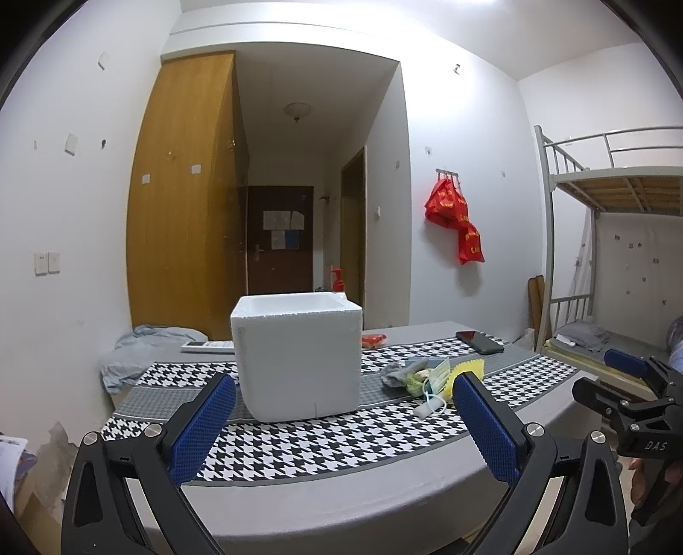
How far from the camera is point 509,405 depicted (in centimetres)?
35.0

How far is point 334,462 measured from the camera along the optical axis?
26.8cm

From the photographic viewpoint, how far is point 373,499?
0.681 ft

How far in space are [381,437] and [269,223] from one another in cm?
398.1

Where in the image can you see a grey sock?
(397,374)

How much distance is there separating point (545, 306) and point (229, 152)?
2.647 m

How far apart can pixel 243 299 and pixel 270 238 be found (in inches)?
145.29

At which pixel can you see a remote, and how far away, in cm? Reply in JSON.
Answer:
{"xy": [205, 346], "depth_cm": 59.2}

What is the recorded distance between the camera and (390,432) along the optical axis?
325 mm

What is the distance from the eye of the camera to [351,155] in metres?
2.672

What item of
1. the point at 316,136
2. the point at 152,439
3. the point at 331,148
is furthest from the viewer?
the point at 331,148

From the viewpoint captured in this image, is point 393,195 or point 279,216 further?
point 279,216

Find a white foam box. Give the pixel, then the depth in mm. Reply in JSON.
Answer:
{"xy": [299, 359], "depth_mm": 337}

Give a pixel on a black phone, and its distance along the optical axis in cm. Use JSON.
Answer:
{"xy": [479, 342], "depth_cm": 63.8}

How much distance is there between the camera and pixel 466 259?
1.682m

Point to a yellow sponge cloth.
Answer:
(470, 366)

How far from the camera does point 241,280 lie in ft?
10.933

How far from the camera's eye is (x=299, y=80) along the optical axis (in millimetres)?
1740

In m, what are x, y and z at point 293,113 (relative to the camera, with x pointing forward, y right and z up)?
(2.348, -0.557, 2.023)

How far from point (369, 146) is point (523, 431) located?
2.586 m

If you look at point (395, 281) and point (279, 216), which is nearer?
point (395, 281)

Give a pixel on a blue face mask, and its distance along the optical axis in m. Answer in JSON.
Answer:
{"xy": [437, 376], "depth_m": 0.419}

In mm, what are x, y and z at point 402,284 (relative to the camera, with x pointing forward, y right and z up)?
(1788, 406, 88)
